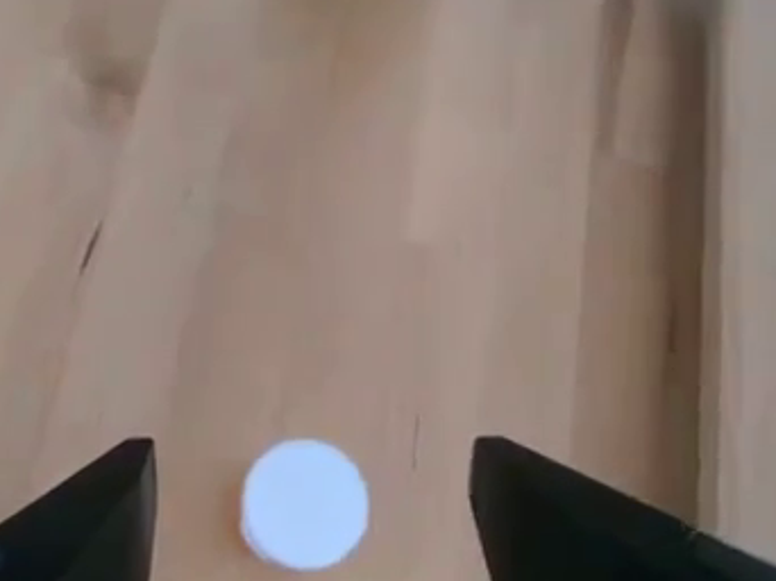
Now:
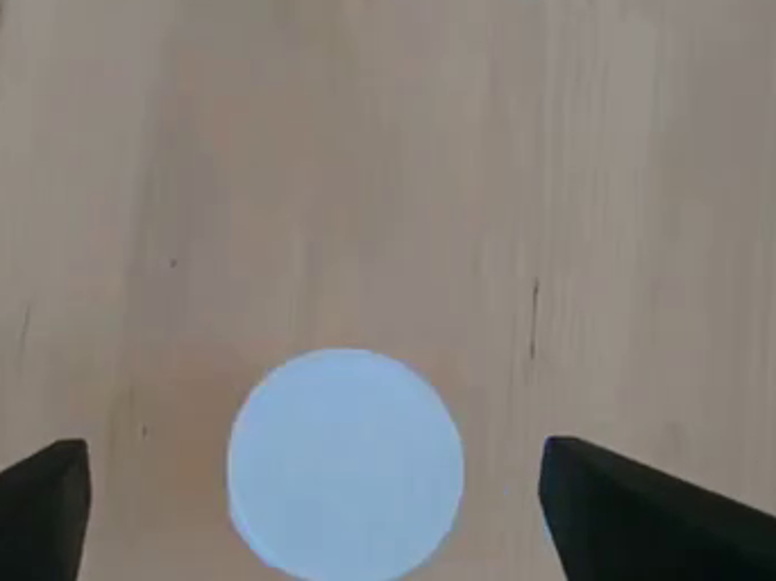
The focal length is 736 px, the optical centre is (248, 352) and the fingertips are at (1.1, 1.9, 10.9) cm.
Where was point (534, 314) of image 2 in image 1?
[415, 438]
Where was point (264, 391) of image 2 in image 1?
[257, 467]
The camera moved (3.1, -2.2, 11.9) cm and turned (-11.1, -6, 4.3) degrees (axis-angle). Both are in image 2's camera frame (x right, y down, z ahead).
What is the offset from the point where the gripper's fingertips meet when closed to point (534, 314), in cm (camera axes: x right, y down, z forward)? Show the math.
Same point in image 1: (415, 438)
Lens distortion: small
Without the rotation = (415, 438) rotated by (11.1, 6, -4.3) degrees = (499, 279)
Disparity in x = 499 - 534 = -35 px
Pixels from centre = 499 - 248 = 251 px
Depth = (focal length * move right - pixels from centre * move ahead) / disparity = (736 * 3.1 - 251 * 11.9) / (-35) = (2281.6 - 2986.9) / (-35) = -705.3 / (-35) = 20.2 cm
Right of the camera = (x - centre x) * depth / focal length = (534 - 248) * 20.2 / 736 = 7.8 cm
Down from the camera = (y - centre y) * depth / focal length = (314 - 352) * 20.2 / 736 = -1.0 cm
From the fingertips = (right, down, depth) - fingertips = (7.8, -1.0, 20.2) - (1.1, 1.9, 10.9) = (6.7, -2.9, 9.3) cm
Between the fingers? no
